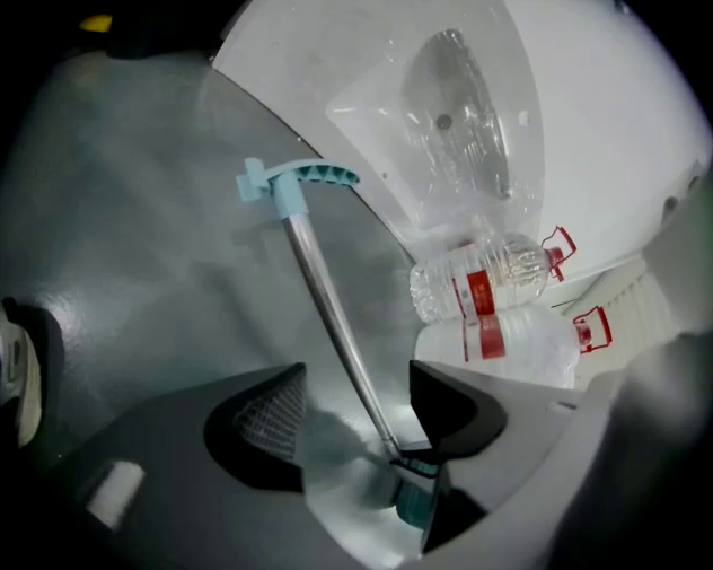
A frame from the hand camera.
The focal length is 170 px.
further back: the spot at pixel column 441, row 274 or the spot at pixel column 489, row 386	the spot at pixel column 441, row 274
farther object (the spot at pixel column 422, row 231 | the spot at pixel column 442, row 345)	the spot at pixel column 422, row 231
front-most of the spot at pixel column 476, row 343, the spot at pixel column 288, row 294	the spot at pixel column 288, row 294
